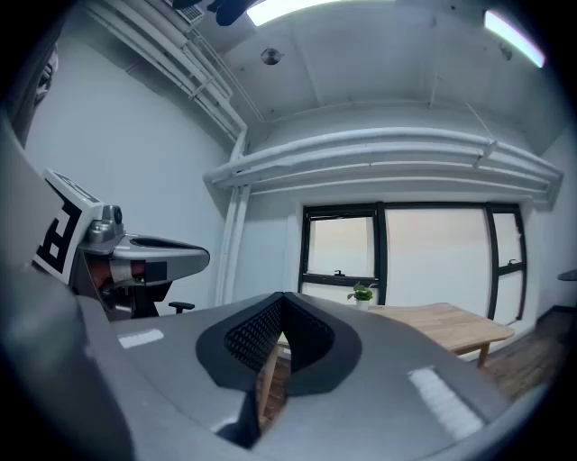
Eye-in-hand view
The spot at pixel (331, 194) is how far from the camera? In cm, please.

It's roughly 135.6cm from the lens.

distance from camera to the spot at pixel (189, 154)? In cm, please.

132.0cm from the camera.

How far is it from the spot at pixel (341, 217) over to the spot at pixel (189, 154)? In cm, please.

About 197.4cm.

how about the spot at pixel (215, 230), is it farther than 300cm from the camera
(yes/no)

No

